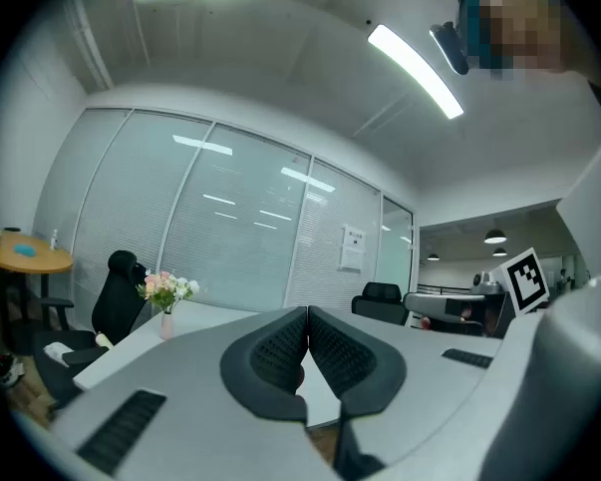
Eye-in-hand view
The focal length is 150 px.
<question>Which is the more faraway one, the spot at x=343, y=267 or the spot at x=373, y=181?</question>
<answer>The spot at x=373, y=181</answer>
<question>what is distance of the spot at x=421, y=110 to the camera
I need it in m.</question>
<answer>1.45 meters</answer>
<question>Does the spot at x=225, y=273 sit beyond the 0.64 meters mark from the camera? True or false?</question>
<answer>True</answer>
<question>If I'm looking through this camera, how far away is the spot at x=300, y=249 (m)?</question>
<answer>1.51 meters</answer>
<question>Which one is closer up, the spot at x=434, y=170 or the spot at x=377, y=227?</question>
<answer>The spot at x=377, y=227</answer>
<question>Taking depth into account, what's the distance between the spot at x=300, y=249 and the spot at x=225, y=273 (m)?</question>
<answer>0.73 meters</answer>
